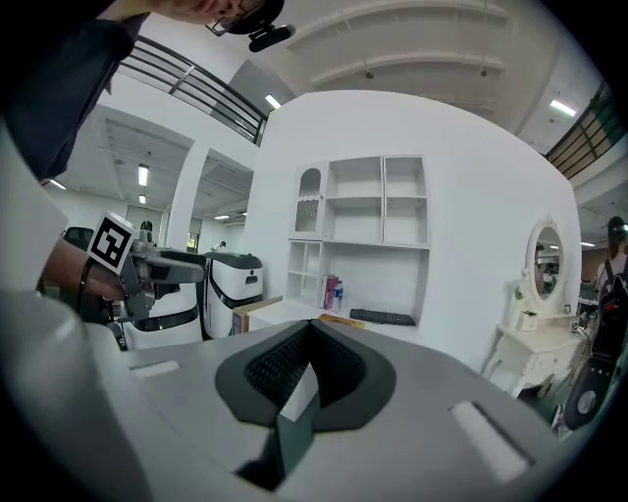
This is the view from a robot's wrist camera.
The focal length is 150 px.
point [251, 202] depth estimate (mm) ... 1971
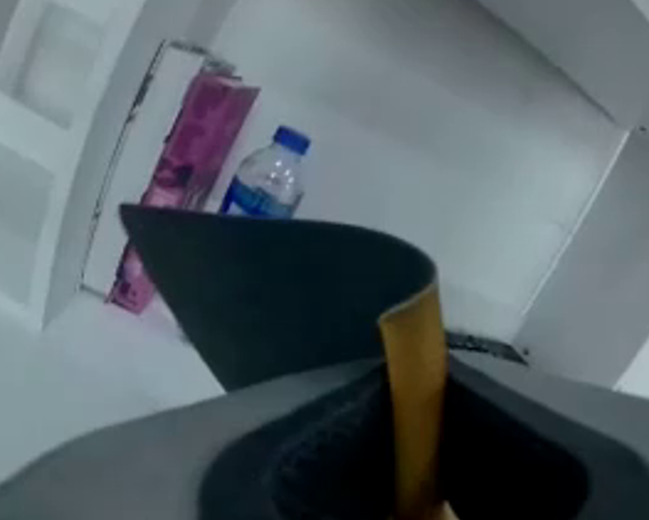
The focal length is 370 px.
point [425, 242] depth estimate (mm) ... 595
